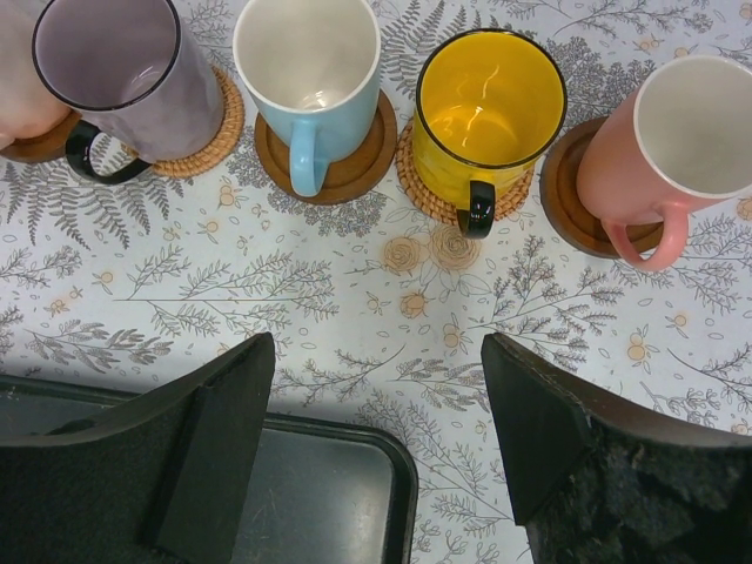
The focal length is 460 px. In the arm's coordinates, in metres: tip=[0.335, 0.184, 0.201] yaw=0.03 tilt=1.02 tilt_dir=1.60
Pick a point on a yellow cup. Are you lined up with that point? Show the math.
Yellow cup: at (491, 91)
Where the gripper would land if lowered vertically: (383, 350)
Error right in the image ≈ 0.077 m
Error up in the image ≈ 0.179 m
Image right, in the arm's axes = (cos(yaw), sin(yaw)) = (cos(0.03), sin(0.03)) = (1.000, 0.030)
Image up, in the arm's axes = (-sin(yaw), cos(yaw)) = (-0.030, 1.000)
Move = error right × image right + error up × image up = 0.077 × (1.000, 0.030) + 0.179 × (-0.030, 1.000) = (0.072, 0.181) m
Target = tip + move = (0.335, 0.184) + (0.072, 0.181) = (0.407, 0.365) m
Distance to move = √(0.072² + 0.181²) = 0.195 m
Lined up (within 0.02 m)? 0.195 ≥ 0.02, so no
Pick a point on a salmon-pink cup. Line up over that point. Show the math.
Salmon-pink cup: at (670, 155)
Where the gripper would land if lowered vertically: (383, 350)
Error right in the image ≈ 0.190 m
Error up in the image ≈ 0.124 m
Image right, in the arm's axes = (cos(yaw), sin(yaw)) = (cos(0.03), sin(0.03)) = (1.000, 0.030)
Image up, in the arm's axes = (-sin(yaw), cos(yaw)) = (-0.030, 1.000)
Move = error right × image right + error up × image up = 0.190 × (1.000, 0.030) + 0.124 × (-0.030, 1.000) = (0.186, 0.130) m
Target = tip + move = (0.335, 0.184) + (0.186, 0.130) = (0.521, 0.314) m
Distance to move = √(0.186² + 0.130²) = 0.227 m
Lined up before moving (within 0.02 m)? 0.227 ≥ 0.02, so no
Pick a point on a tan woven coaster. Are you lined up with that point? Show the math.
Tan woven coaster: at (421, 196)
Where the gripper would land if lowered vertically: (383, 350)
Error right in the image ≈ 0.029 m
Error up in the image ≈ 0.115 m
Image right, in the arm's axes = (cos(yaw), sin(yaw)) = (cos(0.03), sin(0.03)) = (1.000, 0.030)
Image up, in the arm's axes = (-sin(yaw), cos(yaw)) = (-0.030, 1.000)
Move = error right × image right + error up × image up = 0.029 × (1.000, 0.030) + 0.115 × (-0.030, 1.000) = (0.026, 0.116) m
Target = tip + move = (0.335, 0.184) + (0.026, 0.116) = (0.361, 0.300) m
Distance to move = √(0.026² + 0.116²) = 0.119 m
Lined up (within 0.02 m)? 0.119 ≥ 0.02, so no
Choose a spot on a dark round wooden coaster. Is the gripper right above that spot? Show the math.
Dark round wooden coaster: at (354, 175)
Where the gripper would land if lowered vertically: (383, 350)
Error right in the image ≈ -0.021 m
Error up in the image ≈ 0.131 m
Image right, in the arm's axes = (cos(yaw), sin(yaw)) = (cos(0.03), sin(0.03)) = (1.000, 0.030)
Image up, in the arm's axes = (-sin(yaw), cos(yaw)) = (-0.030, 1.000)
Move = error right × image right + error up × image up = -0.021 × (1.000, 0.030) + 0.131 × (-0.030, 1.000) = (-0.025, 0.130) m
Target = tip + move = (0.335, 0.184) + (-0.025, 0.130) = (0.310, 0.314) m
Distance to move = √((-0.025)² + 0.130²) = 0.132 m
Lined up (within 0.02 m)? 0.132 ≥ 0.02, so no
